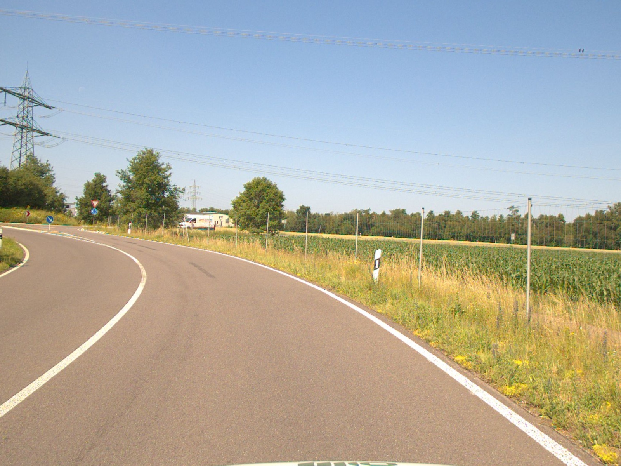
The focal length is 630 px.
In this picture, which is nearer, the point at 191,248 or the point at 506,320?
the point at 506,320

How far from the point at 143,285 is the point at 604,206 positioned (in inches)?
484

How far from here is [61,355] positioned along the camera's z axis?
7.74 m

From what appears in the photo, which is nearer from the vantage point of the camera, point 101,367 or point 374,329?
point 101,367

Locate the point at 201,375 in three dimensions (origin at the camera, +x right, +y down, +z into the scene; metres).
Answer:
(-1.16, 1.44, 6.68)

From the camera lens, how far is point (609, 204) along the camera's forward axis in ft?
23.1

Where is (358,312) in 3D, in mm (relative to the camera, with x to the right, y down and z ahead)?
(875, 1383, 11384)

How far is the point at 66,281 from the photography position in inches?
691

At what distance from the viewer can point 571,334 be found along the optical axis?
725 cm

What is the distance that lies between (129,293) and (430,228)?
7020 millimetres

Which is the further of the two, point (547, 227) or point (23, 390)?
point (547, 227)

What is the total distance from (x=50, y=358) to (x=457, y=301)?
655 centimetres

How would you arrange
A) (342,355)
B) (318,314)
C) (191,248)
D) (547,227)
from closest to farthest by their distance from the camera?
(342,355), (547,227), (318,314), (191,248)

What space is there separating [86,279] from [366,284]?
851 centimetres

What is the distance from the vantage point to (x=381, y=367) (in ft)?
22.8

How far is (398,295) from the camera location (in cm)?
1323

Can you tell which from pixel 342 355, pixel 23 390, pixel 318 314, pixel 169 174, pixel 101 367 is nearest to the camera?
pixel 23 390

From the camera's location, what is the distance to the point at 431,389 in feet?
19.7

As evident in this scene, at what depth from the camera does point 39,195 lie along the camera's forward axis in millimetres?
77961

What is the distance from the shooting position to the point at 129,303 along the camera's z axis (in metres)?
12.8

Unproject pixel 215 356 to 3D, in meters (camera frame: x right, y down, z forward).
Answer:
(-1.17, 1.44, 7.69)

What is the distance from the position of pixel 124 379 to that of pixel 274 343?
248 centimetres

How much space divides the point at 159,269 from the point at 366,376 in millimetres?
16238
